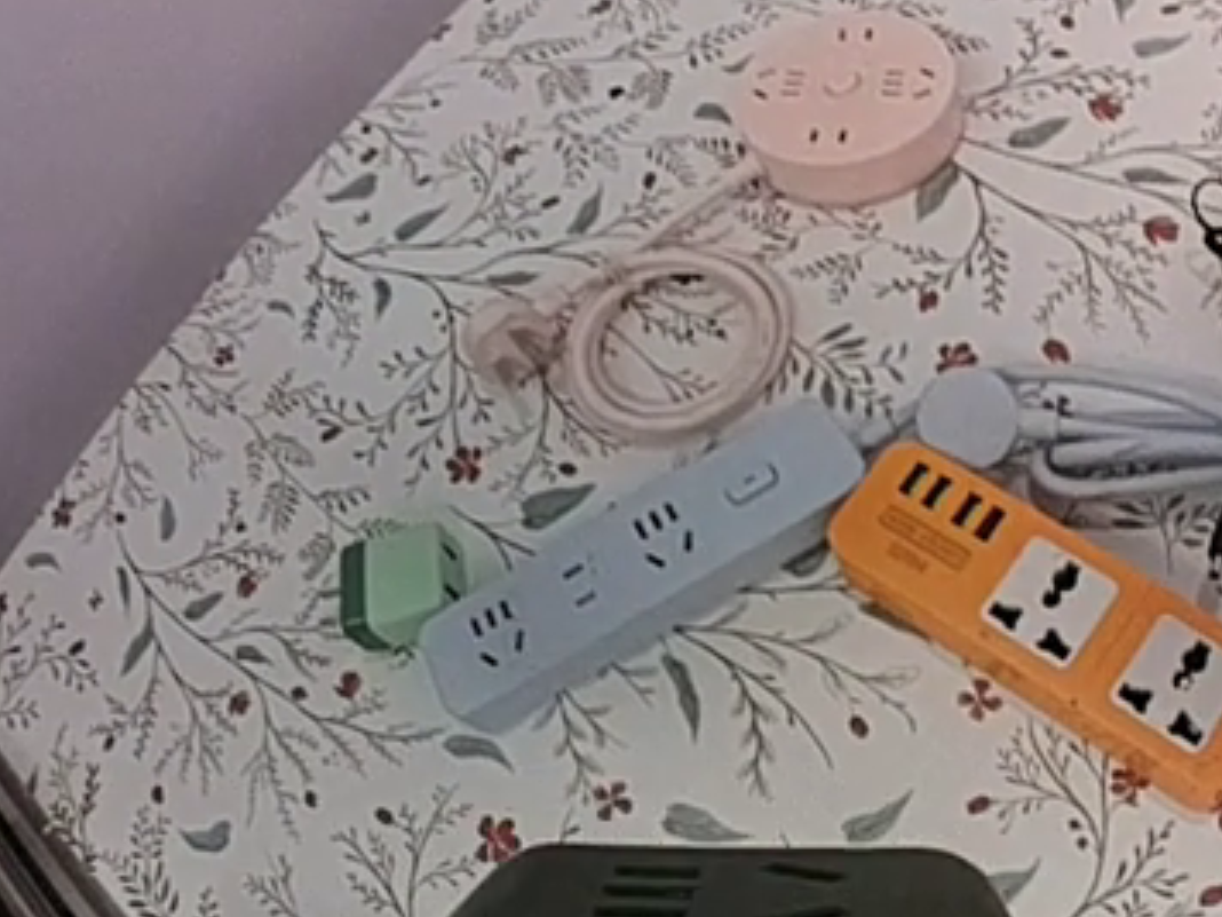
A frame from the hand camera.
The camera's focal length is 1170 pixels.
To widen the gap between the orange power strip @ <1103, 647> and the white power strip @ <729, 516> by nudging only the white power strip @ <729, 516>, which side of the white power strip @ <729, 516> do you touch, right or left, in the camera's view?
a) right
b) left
a
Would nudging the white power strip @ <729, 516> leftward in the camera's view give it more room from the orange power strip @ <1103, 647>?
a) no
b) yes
b
